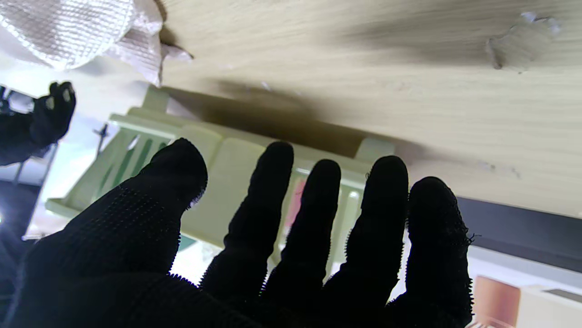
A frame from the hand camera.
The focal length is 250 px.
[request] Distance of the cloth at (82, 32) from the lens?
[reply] About 17.5 centimeters
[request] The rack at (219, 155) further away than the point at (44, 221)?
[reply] No
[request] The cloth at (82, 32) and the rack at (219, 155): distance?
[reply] About 13.6 centimeters
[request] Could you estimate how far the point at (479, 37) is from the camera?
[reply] About 12.0 centimeters
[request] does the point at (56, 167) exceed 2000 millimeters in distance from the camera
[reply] Yes
